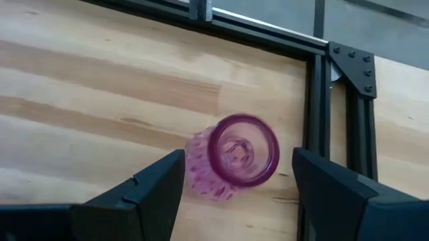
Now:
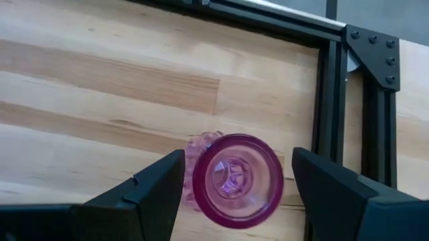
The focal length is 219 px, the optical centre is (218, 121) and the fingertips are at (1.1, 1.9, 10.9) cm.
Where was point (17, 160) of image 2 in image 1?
[35, 152]
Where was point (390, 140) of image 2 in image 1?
[370, 142]
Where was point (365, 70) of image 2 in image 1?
[347, 80]
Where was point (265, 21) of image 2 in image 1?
[260, 37]
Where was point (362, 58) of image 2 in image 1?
[343, 70]
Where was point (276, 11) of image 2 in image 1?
[270, 29]
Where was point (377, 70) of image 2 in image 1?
[356, 80]
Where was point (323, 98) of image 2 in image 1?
[311, 104]
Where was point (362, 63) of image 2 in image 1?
[344, 74]
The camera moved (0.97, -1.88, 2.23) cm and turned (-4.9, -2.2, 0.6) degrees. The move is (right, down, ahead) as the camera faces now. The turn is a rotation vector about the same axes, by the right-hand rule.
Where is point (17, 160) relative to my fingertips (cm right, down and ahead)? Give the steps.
Match in image 1: (35, 152)
Lens distortion: small
Corrected for the turn = (35, 152) rotated by (4.9, 2.2, -0.6) degrees = (51, 134)
Parallax in x = 51 - 17 = 34 px
Pixels from centre = 51 - 218 = -167 px
Depth = (focal length · move right - pixels from centre · move ahead) / parallax = (219 · 0.97 - (-167) · 2.23) / 34 = (212.43 - (-372.41)) / 34 = 584.84 / 34 = 17.2 cm
Right of the camera ≈ -16.0 cm
Down from the camera ≈ 3.1 cm
Offset = (right, down, depth) - fingertips = (-16.0, 3.1, 17.2) - (1.1, 1.9, 10.9) = (-17.1, 1.2, 6.3) cm
Is that point where the fingertips would close? no
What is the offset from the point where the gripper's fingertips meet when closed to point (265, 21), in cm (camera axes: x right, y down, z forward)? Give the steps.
Match in image 1: (260, 37)
Lens distortion: small
Corrected for the turn = (260, 37) rotated by (4.9, 2.2, -0.6) degrees = (270, 13)
Parallax in y = 13 - 21 = -8 px, too small to triangulate
Depth by eye ≈ 21.6 cm
Right of the camera = (x - centre x) · depth / focal length = (265 - 218) · 21.6 / 219 = 4.6 cm
Down from the camera = (y - centre y) · depth / focal length = (21 - 121) · 21.6 / 219 = -9.9 cm
Offset = (right, down, depth) - fingertips = (4.6, -9.9, 21.6) - (1.1, 1.9, 10.9) = (3.5, -11.8, 10.7) cm
Is that point where the fingertips would close? no
